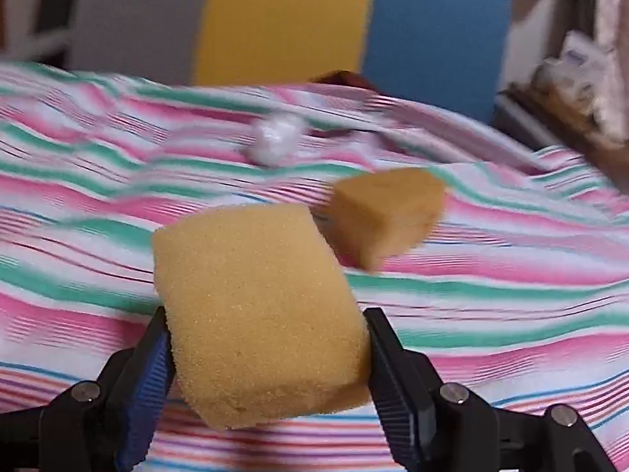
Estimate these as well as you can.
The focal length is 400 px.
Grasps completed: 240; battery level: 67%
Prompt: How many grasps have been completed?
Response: 240 grasps

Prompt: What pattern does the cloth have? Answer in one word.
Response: Striped

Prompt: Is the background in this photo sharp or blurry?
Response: The background is blurry.

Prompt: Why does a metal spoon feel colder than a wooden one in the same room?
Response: Metal conducts heat away from your hand faster than wood does.

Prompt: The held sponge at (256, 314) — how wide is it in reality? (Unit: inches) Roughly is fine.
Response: about 2 in

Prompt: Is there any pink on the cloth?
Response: Yes, there is.

